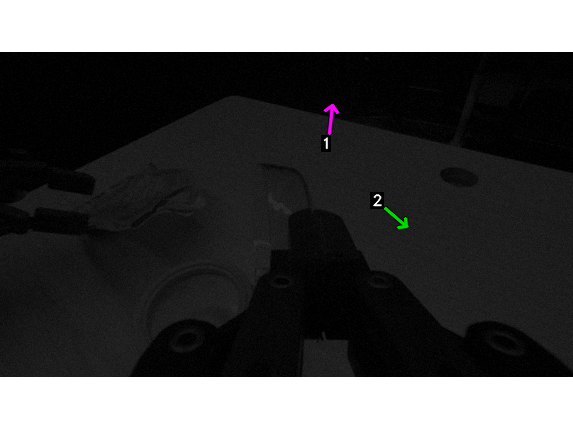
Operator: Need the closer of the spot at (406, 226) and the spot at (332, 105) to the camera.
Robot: spot at (406, 226)
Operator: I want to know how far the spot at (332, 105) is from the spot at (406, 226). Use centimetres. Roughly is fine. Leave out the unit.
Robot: 147
